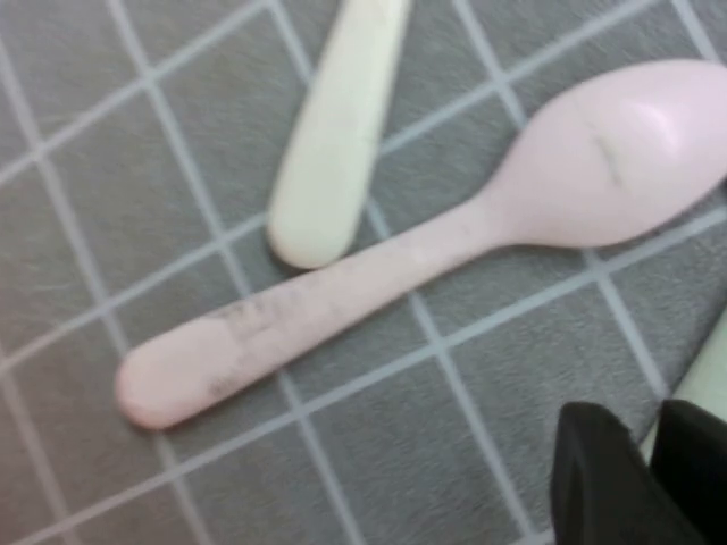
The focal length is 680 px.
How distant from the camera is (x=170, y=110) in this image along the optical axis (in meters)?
0.180

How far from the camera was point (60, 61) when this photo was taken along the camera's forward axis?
0.190m

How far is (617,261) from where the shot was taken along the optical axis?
5.86 inches

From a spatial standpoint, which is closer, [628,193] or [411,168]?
[628,193]

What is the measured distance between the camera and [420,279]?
0.518ft

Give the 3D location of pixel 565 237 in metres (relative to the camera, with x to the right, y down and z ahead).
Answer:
(0.043, -0.008, 0.146)

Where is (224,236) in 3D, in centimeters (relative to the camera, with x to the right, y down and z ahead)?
(-3.7, -1.0, 17.7)

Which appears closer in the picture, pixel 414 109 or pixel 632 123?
pixel 632 123

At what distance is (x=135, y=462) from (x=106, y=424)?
0.045ft

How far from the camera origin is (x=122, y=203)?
0.609 ft

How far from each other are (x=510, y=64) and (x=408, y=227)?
0.142 ft

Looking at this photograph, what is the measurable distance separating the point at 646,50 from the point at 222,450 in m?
0.139

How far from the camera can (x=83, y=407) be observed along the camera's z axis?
0.630ft

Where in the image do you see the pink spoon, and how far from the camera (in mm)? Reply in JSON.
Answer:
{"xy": [432, 251], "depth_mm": 156}

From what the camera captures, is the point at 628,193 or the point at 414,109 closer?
the point at 628,193

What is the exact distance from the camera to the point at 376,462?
0.550 feet

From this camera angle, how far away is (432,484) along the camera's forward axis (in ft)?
0.537
